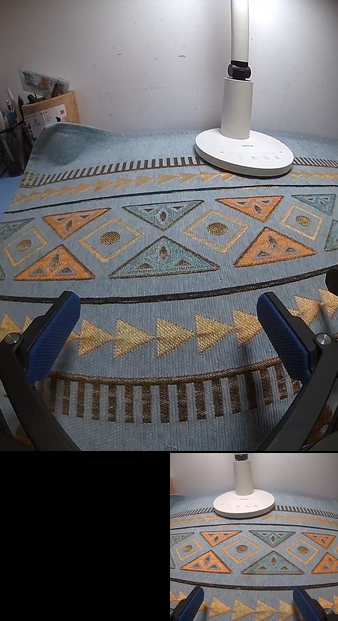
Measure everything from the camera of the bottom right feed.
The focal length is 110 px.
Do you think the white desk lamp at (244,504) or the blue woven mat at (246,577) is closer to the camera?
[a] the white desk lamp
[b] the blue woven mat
b
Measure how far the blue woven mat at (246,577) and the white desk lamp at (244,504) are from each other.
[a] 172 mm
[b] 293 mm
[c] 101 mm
a
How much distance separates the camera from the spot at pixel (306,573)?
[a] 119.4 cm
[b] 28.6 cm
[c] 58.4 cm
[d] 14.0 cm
d
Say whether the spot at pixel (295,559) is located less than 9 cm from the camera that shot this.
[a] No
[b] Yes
a
